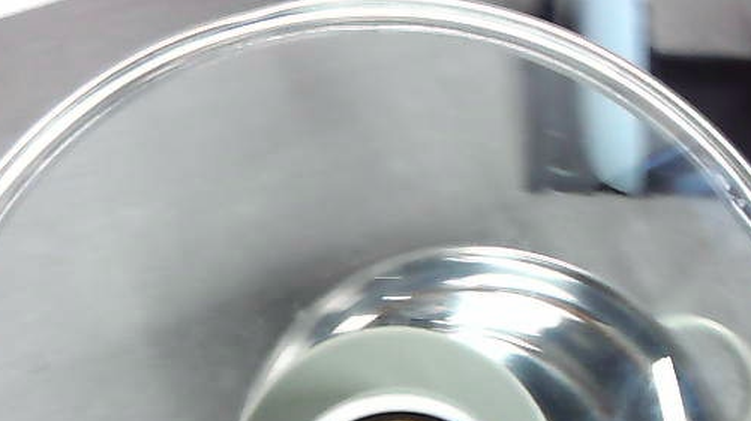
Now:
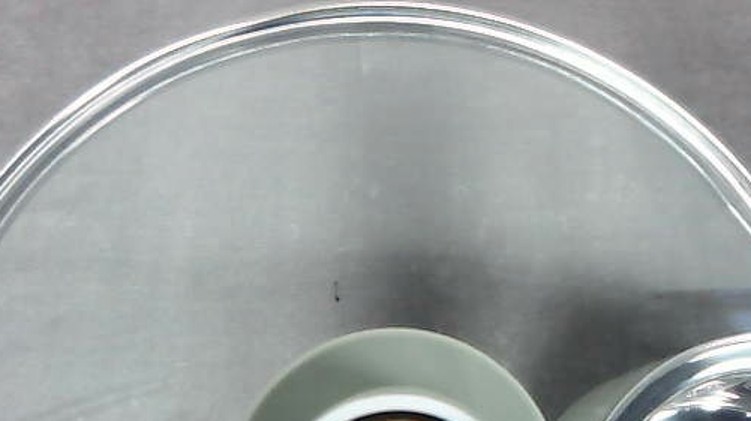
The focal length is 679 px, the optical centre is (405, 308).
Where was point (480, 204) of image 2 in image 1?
[162, 223]
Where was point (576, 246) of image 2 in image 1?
[269, 233]
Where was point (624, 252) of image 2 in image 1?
[317, 223]
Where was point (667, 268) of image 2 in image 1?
[362, 225]
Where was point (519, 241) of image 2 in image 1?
[212, 248]
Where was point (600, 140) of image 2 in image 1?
[265, 122]
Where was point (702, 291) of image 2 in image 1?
[400, 236]
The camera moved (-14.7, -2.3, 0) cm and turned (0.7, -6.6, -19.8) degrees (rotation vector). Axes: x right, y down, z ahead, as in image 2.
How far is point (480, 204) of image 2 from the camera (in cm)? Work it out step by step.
In image 1: (162, 223)
Lens distortion: small
With the camera's turn undone = (162, 223) rotated by (-0.7, 6.6, 19.8) degrees = (286, 172)
Shift in x = 286 - 480 = -194 px
Pixels from centre = 286 - 405 = -119 px
Depth = (focal length · move right - pixels from centre · move ahead) / shift = (679 · (-14.7) - (-119) · 0) / (-194) = (-9981.3 - 0) / (-194) = -9981.3 / (-194) = 51.4 cm
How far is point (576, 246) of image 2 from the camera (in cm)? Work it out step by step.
In image 1: (269, 233)
Lens distortion: small
With the camera's turn undone = (269, 233) rotated by (-0.7, 6.6, 19.8) degrees = (379, 214)
Shift in x = 379 - 576 = -197 px
Pixels from centre = 379 - 405 = -26 px
Depth = (focal length · move right - pixels from centre · move ahead) / shift = (679 · (-14.7) - (-26) · 0) / (-197) = (-9981.3 - 0) / (-197) = -9981.3 / (-197) = 50.7 cm
